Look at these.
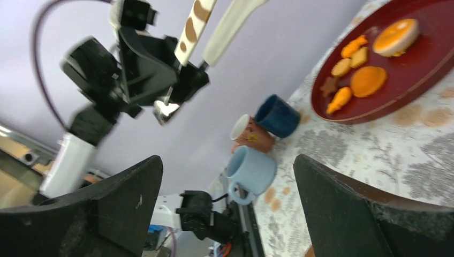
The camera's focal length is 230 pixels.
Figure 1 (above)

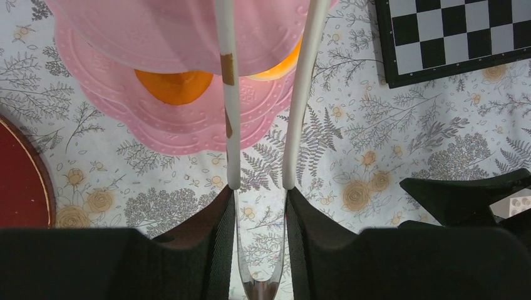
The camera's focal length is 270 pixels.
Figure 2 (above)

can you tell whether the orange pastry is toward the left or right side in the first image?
right
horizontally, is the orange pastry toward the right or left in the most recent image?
left
